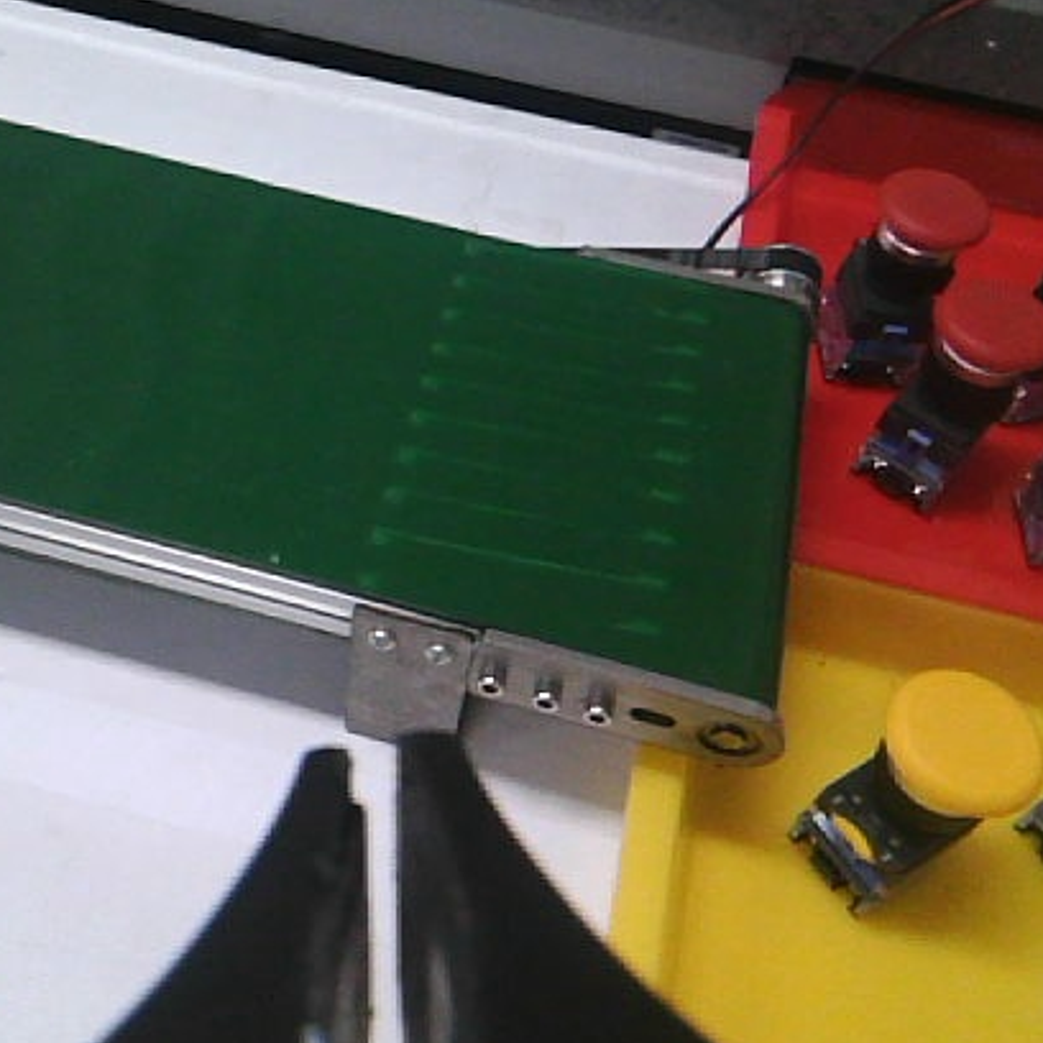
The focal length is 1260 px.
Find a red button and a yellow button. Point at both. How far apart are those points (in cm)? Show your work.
Red button: pixel (934, 210), depth ≈ 42.2 cm
Yellow button: pixel (965, 742), depth ≈ 30.4 cm
Offset in the image plane ≈ 16.0 cm
Depth offset = 42.2 − 30.4 = 11.8 cm
Distance = √(offset in the image plane² + depth offset²) = √(16.0² + 11.8²) = 19.9 cm
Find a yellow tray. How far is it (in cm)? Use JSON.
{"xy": [985, 1008], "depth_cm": 34.2}
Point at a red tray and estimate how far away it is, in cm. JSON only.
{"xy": [1036, 172], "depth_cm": 52.4}
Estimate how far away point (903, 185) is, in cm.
42.9
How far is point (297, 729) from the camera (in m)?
0.383
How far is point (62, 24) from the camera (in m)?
0.590
